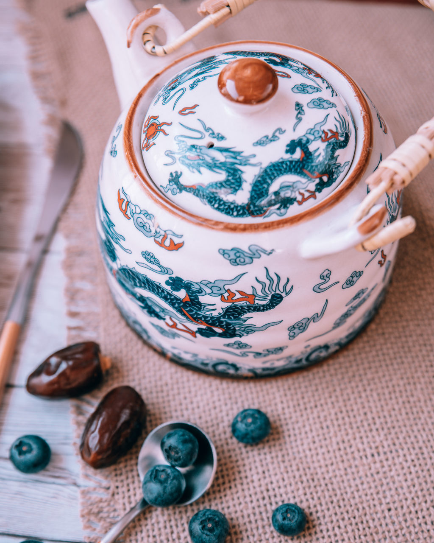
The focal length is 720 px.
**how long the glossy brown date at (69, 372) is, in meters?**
0.036

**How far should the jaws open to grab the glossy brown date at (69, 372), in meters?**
0.021

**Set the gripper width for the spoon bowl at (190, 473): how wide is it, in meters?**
0.032

